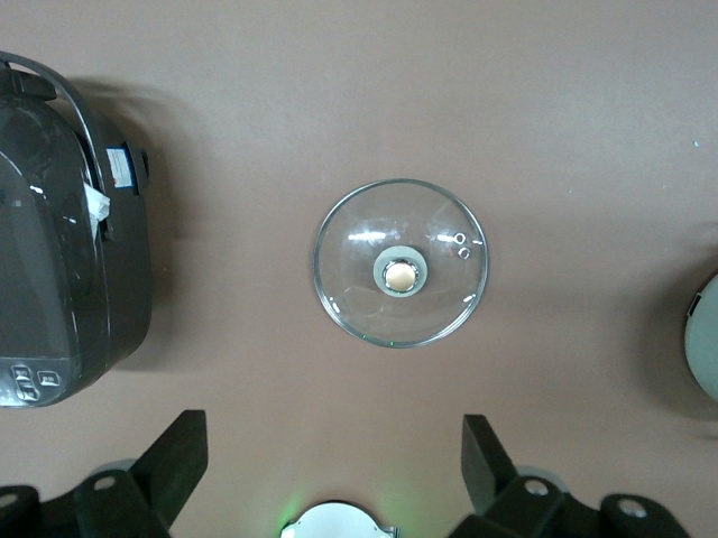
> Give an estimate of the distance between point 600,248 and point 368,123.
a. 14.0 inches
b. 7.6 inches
a
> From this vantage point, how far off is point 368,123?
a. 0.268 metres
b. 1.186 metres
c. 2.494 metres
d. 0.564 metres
d
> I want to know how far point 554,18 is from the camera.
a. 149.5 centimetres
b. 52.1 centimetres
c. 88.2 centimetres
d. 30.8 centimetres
b
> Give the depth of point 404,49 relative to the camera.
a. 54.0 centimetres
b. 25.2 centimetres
a
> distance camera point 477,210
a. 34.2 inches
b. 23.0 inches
b
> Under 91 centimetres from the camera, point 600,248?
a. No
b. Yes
b
